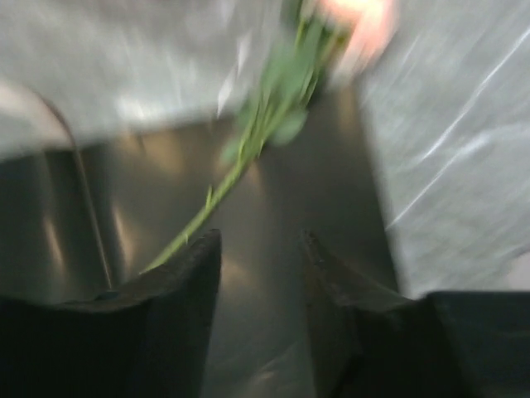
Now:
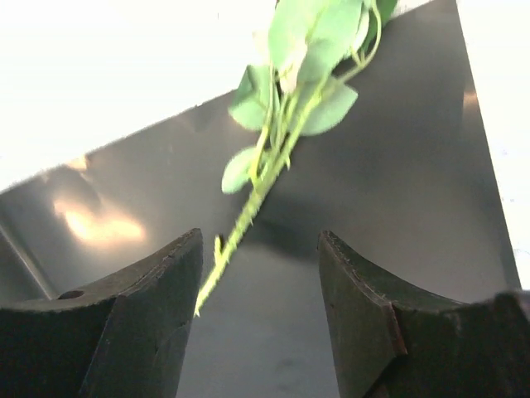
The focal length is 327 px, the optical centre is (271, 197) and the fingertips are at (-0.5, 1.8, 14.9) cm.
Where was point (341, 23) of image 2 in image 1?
[297, 73]
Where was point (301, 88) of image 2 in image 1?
[275, 103]
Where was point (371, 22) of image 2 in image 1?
[313, 76]
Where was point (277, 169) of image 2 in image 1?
[254, 149]
